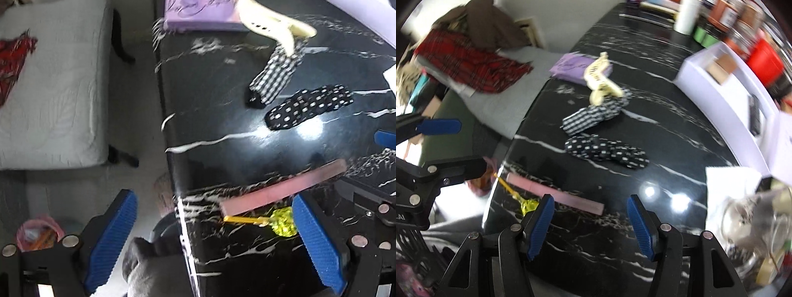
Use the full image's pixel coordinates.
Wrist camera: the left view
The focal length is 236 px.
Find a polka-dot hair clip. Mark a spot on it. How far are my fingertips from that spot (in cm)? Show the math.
Where the fingertips would meet: pixel (212, 190), depth ≈ 13.1 cm
Polka-dot hair clip: pixel (309, 107), depth ≈ 22.0 cm
Forward = object depth - fingertip depth = 22.0 - 13.1 = 8.9 cm
Right of the fingertips ≈ 9.7 cm
Down from the fingertips ≈ -5.6 cm
Total distance = sqrt(forward^2 + right^2 + down^2) = sqrt(8.9^2 + 9.7^2 + (-5.6)^2) = 14.3 cm
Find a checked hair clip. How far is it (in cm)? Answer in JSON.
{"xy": [275, 76], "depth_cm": 20.0}
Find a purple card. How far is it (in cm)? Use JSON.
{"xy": [198, 9], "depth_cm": 21.2}
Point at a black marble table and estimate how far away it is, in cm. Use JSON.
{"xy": [213, 118], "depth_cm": 21.0}
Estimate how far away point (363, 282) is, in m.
0.048
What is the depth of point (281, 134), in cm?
21.6
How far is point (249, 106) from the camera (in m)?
0.217
